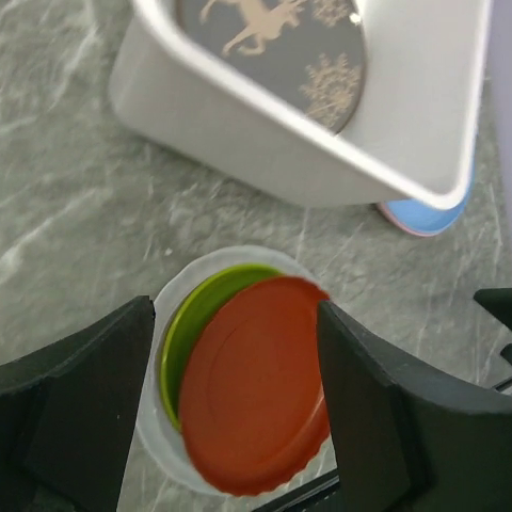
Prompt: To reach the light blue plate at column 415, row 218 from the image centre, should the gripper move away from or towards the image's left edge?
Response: away from

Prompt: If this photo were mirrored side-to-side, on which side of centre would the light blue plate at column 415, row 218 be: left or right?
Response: left

